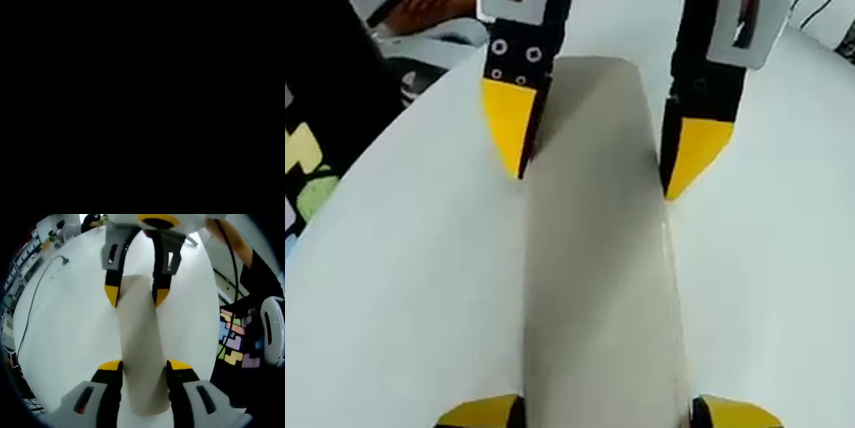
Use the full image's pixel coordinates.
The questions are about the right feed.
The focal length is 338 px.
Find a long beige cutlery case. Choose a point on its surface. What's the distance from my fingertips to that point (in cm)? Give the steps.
Where the fingertips would meet: pixel (639, 386), depth ≈ 12.8 cm
Long beige cutlery case: pixel (600, 313), depth ≈ 12.2 cm
Ahead = object depth - fingertip depth = 12.2 - 12.8 = -0.6 cm
Right of the fingertips ≈ -1.5 cm
Down from the fingertips ≈ -3.2 cm
Straight-line distance = sqrt(ahead^2 + right^2 + down^2) = sqrt((-0.6)^2 + (-1.5)^2 + (-3.2)^2) = 3.6 cm
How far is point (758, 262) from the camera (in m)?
0.165
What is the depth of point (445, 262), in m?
0.145
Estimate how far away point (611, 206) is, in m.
0.143
